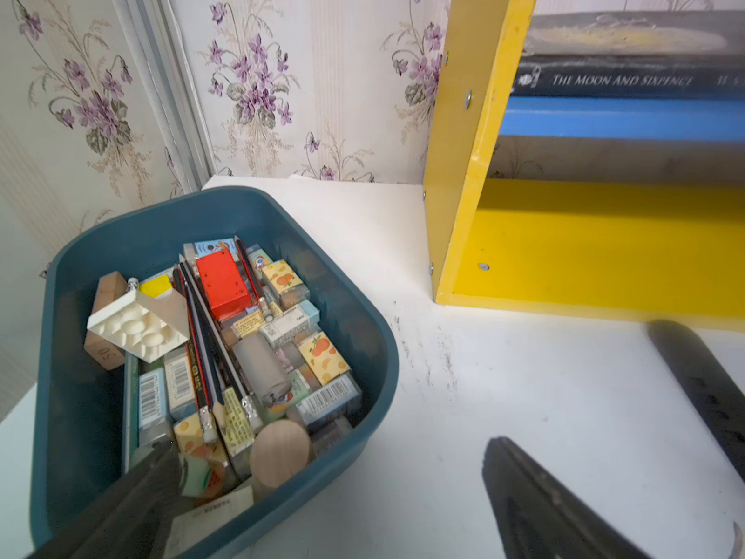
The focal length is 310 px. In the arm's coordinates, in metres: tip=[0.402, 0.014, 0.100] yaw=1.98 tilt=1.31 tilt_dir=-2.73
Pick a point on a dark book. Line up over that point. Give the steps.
Dark book: pixel (666, 55)
Spot straight below the gripper: (339, 532)
Error right in the picture ≈ 0.182 m
Error up in the picture ≈ 0.165 m
Picture right, in the arm's axes = (cos(yaw), sin(yaw)) = (cos(1.98), sin(1.98)) = (-0.398, 0.917)
Picture up, in the arm's axes = (-sin(yaw), cos(yaw)) = (-0.917, -0.398)
Move = error right · picture right + error up · picture up = 0.182 · (-0.398, 0.917) + 0.165 · (-0.917, -0.398) = (-0.224, 0.101) m
Goal = tip + move = (0.402, 0.014) + (-0.224, 0.101) = (0.178, 0.115) m
Distance to move = √((-0.224)² + 0.101²) = 0.246 m
Lined up before moving (within 0.02 m)? 0.246 ≥ 0.02, so no
